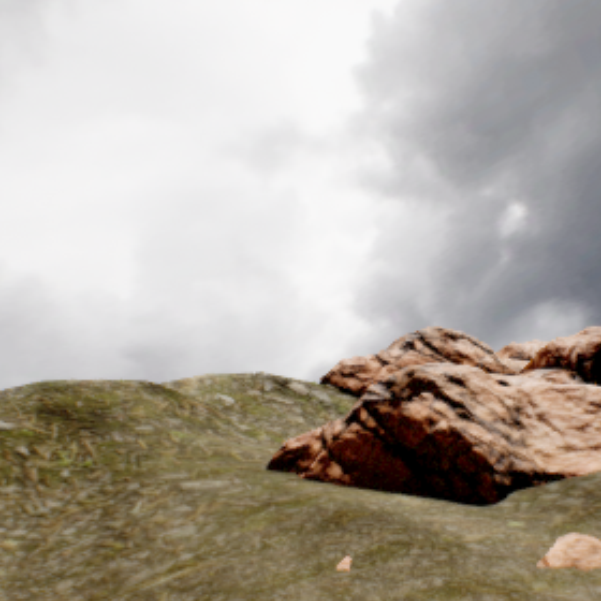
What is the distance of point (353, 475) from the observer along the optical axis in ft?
96.9

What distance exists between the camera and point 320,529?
23621mm

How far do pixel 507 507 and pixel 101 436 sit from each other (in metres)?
23.2

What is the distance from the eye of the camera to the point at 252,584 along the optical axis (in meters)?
20.4

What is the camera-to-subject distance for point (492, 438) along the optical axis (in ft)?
93.2

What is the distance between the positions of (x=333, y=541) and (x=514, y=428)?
38.3 feet

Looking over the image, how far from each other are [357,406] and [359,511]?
850cm

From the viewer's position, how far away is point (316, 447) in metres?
32.3

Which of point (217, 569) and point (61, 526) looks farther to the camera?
point (61, 526)

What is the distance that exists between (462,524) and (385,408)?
8879 millimetres

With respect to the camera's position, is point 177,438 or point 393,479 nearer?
point 393,479

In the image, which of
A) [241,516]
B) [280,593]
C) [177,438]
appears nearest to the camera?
[280,593]

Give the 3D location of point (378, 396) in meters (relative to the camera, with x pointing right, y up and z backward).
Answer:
(4.04, -4.86, -33.22)

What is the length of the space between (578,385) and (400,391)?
28.7 feet

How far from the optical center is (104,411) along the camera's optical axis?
42894 mm

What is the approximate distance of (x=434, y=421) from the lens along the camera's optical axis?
29542mm

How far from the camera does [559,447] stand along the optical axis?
2810 centimetres

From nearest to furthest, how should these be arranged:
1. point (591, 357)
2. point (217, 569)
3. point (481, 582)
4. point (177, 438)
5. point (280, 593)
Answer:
point (481, 582) < point (280, 593) < point (217, 569) < point (591, 357) < point (177, 438)

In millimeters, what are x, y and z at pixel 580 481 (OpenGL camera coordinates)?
(11045, -7219, -25158)

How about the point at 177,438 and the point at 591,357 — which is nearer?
the point at 591,357

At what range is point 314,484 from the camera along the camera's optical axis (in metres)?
29.4

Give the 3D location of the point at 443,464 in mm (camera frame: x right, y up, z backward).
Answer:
(6118, -7034, -27867)

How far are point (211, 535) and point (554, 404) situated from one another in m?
16.5
